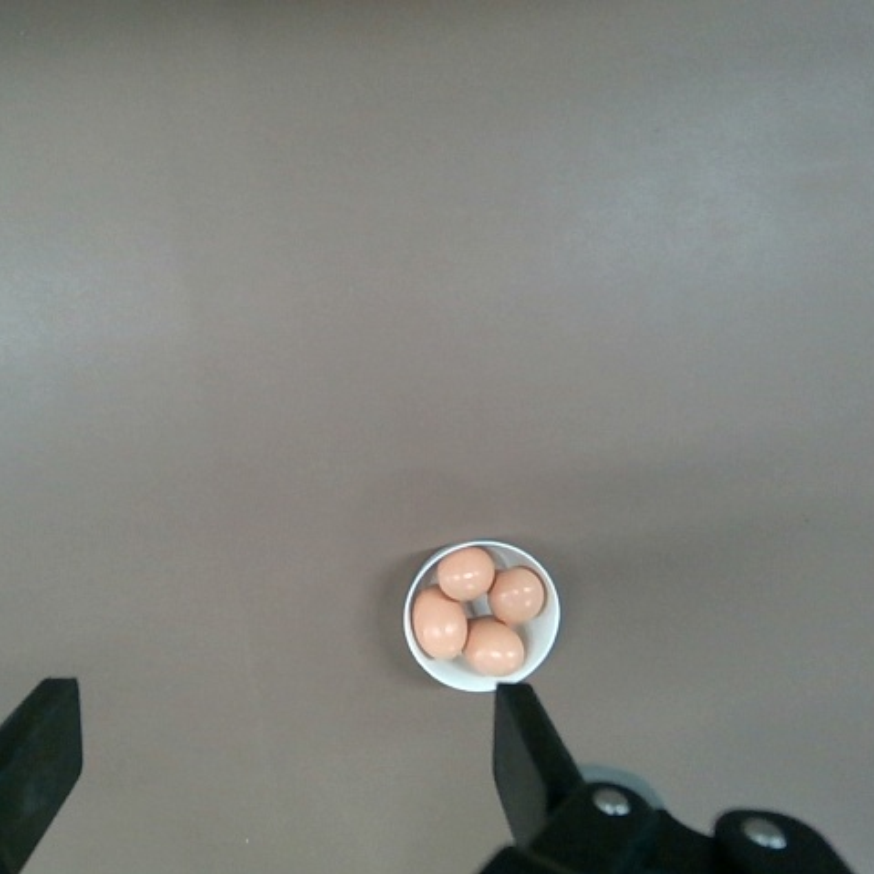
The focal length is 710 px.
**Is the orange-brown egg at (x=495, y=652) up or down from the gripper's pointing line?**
down

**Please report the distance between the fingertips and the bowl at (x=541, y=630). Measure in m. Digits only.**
0.428

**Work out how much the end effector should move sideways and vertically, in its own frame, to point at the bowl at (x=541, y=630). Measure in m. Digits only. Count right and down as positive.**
[0.170, 0.131]

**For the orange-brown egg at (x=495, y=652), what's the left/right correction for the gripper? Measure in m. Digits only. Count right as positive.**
0.130

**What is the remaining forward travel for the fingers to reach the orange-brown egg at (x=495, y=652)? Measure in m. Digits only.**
0.347

